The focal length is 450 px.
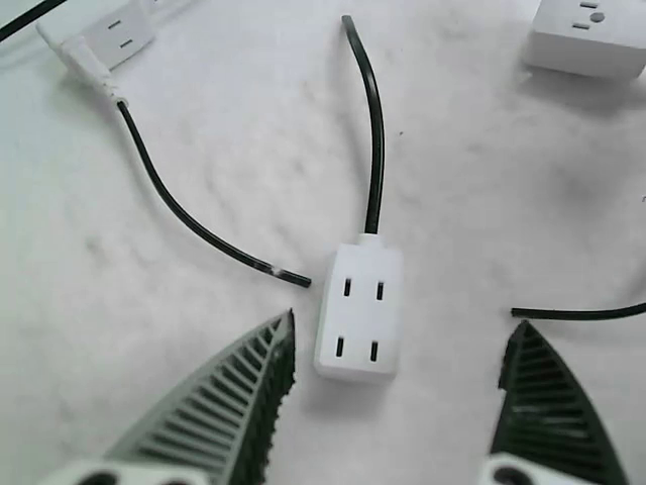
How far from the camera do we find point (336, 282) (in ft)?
0.552

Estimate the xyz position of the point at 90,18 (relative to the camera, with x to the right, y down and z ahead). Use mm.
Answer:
(-112, -108, 219)

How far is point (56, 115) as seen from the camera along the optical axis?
23.8cm

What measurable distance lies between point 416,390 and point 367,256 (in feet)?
0.174

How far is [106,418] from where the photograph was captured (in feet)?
0.593

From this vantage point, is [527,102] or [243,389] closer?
[243,389]

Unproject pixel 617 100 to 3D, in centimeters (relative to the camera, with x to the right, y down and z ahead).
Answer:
(12.9, -6.3, 20.1)

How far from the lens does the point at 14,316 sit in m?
0.201

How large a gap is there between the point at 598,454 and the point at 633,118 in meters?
0.172

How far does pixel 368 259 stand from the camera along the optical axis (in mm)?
172

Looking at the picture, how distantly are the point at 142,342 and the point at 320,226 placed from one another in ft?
0.290

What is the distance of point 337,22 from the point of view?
236 millimetres

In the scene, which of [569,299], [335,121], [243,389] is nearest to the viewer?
[243,389]

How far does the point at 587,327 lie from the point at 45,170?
25.2 cm

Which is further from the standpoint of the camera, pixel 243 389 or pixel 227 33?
pixel 227 33

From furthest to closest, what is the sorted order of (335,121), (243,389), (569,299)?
(335,121), (569,299), (243,389)

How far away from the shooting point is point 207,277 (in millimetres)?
196

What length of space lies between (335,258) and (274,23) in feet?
0.466

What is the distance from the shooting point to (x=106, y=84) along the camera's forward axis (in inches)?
8.44

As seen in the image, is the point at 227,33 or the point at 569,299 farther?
the point at 227,33

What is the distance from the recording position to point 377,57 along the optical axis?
0.738 ft

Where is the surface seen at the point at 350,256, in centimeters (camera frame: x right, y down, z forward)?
(1.0, 0.5, 17.3)

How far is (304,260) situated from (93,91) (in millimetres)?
150
